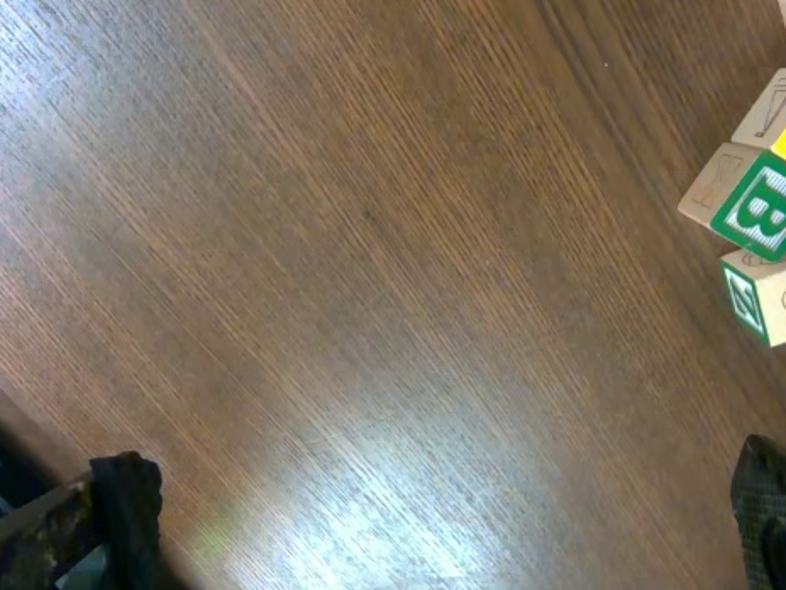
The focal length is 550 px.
> Is the green block seen at (773, 205) within a 2.7 inches straight-line reach from the fingertips of the gripper?
no
> Gripper needs clearance from the pale wooden block seen at (730, 160). Right or left?
left
